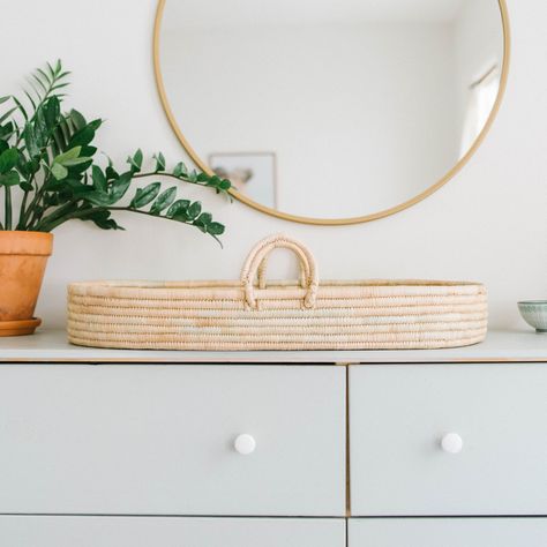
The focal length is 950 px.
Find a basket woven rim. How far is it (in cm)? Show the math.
Pixel: (279, 283)
Endpoints: (68, 286), (480, 283)
Apparent span = √((480 - 68)² + (286 - 283)²) = 412 px
True span ≈ 88.8 cm
Depth = focal length · true span / apparent span = 950 · 88.8 / 412 = 204.8 cm
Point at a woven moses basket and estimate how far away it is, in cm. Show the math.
Pixel: (276, 312)
Endpoints: (68, 312), (484, 312)
Apparent span = 484 - 68 = 416 px
True span ≈ 74.6 cm
Depth = focal length · true span / apparent span = 950 · 74.6 / 416 = 170.4 cm
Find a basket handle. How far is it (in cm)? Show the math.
Pixel: (262, 261)
Endpoints: (244, 265), (316, 270)
Apparent span = √((316 - 244)² + (270 - 265)²) = 72 px
True span ≈ 13.2 cm
Depth = focal length · true span / apparent span = 950 · 13.2 / 72 = 174.2 cm
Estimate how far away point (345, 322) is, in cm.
170.1
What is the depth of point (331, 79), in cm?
211.5
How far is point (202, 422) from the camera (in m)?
1.685
